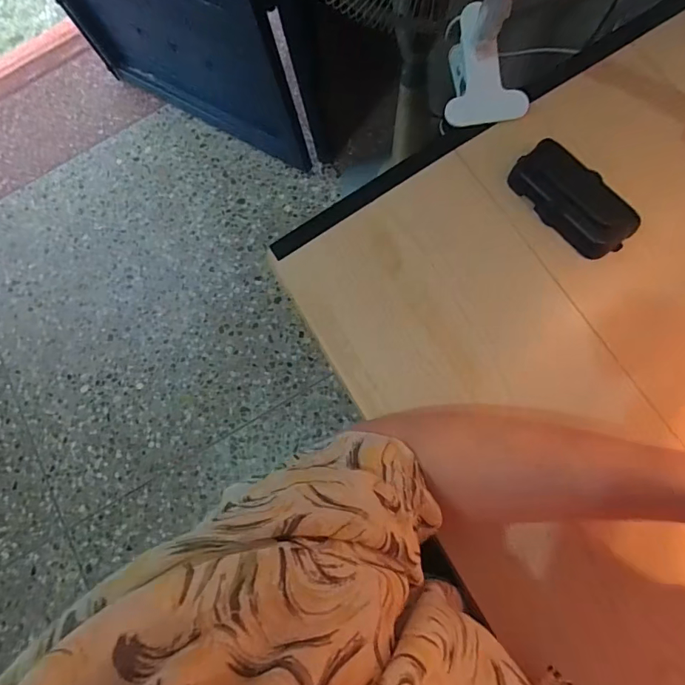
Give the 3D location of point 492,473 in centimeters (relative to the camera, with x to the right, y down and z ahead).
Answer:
(8.9, 7.7, 26.9)

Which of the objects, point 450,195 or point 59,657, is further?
point 450,195

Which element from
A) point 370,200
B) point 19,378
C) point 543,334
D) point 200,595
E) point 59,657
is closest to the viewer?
point 59,657

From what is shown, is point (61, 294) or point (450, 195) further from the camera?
point (61, 294)

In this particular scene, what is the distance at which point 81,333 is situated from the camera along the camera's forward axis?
4.068ft

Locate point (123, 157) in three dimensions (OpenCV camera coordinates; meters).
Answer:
(-0.662, -0.557, 1.368)

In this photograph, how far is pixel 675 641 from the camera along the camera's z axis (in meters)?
0.324

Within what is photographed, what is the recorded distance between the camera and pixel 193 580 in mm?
146

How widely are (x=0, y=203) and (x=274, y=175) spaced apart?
2.819ft

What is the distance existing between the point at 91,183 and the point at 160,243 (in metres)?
0.318

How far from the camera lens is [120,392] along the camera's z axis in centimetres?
117.3

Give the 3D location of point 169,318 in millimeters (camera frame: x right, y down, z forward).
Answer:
(-462, -64, 1212)

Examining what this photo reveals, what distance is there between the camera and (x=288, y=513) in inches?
7.89

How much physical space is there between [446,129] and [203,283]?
0.939m

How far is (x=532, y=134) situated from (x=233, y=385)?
36.18 inches

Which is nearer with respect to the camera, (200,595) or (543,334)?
(200,595)

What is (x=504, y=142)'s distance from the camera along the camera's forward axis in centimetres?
40.5

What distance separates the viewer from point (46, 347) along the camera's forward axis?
1.239 metres

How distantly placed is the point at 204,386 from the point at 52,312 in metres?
0.507

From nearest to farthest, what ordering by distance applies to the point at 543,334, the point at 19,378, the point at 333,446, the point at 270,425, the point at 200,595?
the point at 200,595
the point at 333,446
the point at 543,334
the point at 270,425
the point at 19,378

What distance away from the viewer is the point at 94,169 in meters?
1.367

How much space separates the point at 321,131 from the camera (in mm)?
1251

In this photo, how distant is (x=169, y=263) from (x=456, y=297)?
1060 millimetres
